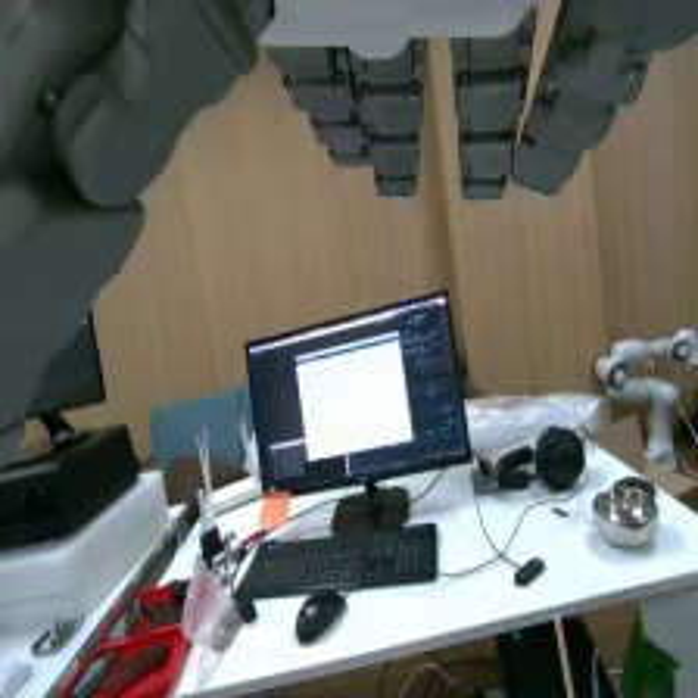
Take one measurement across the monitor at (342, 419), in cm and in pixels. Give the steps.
Real size ~ 53.8 cm
Opposite edges: (255, 432), (462, 403)
Apparent size = sqrt((462 - 255)**2 + (432 - 403)**2) = 209 px
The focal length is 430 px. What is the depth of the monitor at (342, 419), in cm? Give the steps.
Depth = focal length * real size / apparent size = 430 * 53.8 / 209 = 110.7 cm
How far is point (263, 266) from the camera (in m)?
2.836
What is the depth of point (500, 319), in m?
2.527
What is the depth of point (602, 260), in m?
2.733
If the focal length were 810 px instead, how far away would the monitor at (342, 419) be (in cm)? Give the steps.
Depth = focal length * real size / apparent size = 810 * 53.8 / 209 = 208.5 cm
